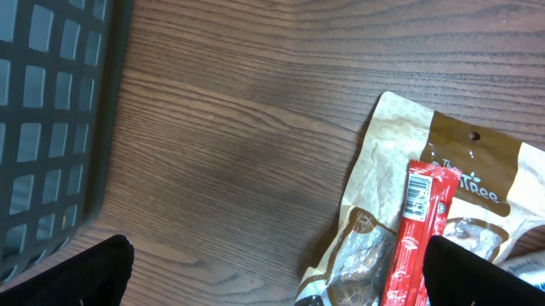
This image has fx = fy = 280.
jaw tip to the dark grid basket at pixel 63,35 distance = 203 millimeters
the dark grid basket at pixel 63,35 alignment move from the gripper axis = left: 142 millimeters and up: 63 millimeters
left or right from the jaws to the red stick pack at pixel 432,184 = right
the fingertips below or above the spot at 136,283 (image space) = above
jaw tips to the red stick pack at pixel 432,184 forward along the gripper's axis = 99 millimeters
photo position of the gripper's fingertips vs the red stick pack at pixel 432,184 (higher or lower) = lower
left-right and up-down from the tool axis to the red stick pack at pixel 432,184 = right: 116 millimeters and down: 35 millimeters
